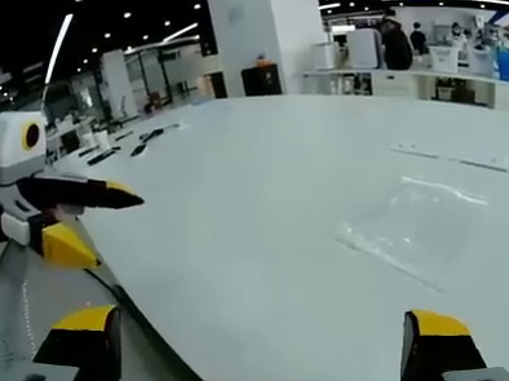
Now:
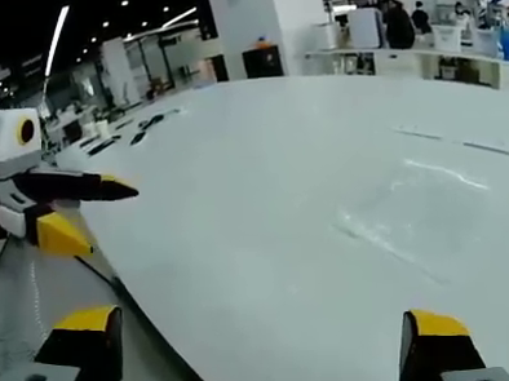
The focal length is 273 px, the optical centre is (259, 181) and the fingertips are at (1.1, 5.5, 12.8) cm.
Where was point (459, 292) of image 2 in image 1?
[457, 300]
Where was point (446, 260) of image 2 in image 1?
[445, 270]
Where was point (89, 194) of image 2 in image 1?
[94, 201]
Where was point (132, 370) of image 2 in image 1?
[130, 369]
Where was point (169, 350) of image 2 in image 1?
[168, 350]
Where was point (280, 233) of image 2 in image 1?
[282, 245]
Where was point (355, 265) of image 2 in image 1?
[356, 276]
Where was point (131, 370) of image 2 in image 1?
[129, 369]
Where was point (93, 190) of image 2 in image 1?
[98, 197]
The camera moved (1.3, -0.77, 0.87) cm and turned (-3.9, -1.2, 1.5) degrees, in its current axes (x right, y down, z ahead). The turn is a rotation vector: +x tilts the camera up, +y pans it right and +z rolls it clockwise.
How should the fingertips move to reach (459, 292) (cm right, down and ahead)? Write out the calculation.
Match in image 1: (457, 300)
Lens distortion: too large to triangulate
Depth ≈ 20.4 cm
Right of the camera ≈ 20.2 cm
Down from the camera ≈ 11.2 cm
From the fingertips = (right, down, depth) - fingertips = (20.2, 11.2, 20.4) - (1.1, 5.5, 12.8) = (19.1, 5.7, 7.6) cm
Between the fingers? no
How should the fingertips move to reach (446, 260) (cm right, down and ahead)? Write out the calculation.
Match in image 1: (445, 270)
Lens distortion: too large to triangulate
Depth ≈ 24.3 cm
Right of the camera ≈ 20.9 cm
Down from the camera ≈ 8.8 cm
From the fingertips = (right, down, depth) - fingertips = (20.9, 8.8, 24.3) - (1.1, 5.5, 12.8) = (19.8, 3.3, 11.5) cm
Between the fingers? no
